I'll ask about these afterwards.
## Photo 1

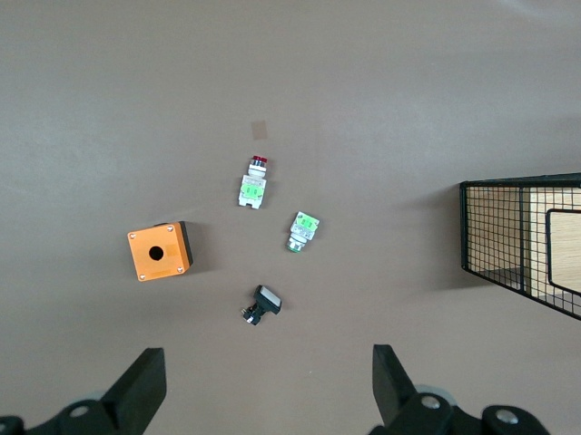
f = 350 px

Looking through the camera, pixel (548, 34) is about 59.3cm away.
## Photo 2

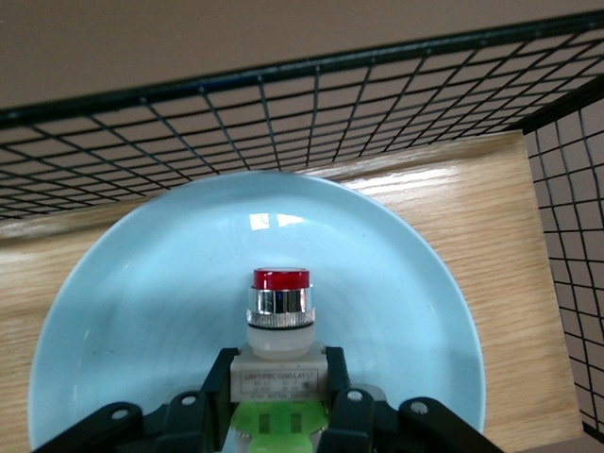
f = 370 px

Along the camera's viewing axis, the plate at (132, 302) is 16.4cm out.
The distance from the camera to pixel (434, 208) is 18.1cm.
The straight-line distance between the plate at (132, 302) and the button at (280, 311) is 7.1cm.
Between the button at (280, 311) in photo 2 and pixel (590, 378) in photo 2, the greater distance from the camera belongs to pixel (590, 378) in photo 2.
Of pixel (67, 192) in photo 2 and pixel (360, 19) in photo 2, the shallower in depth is pixel (67, 192) in photo 2.
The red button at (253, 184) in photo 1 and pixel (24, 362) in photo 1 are 49.9cm apart.
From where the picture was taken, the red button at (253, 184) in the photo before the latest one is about 56.3cm away.
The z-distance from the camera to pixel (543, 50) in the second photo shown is 9.6cm.
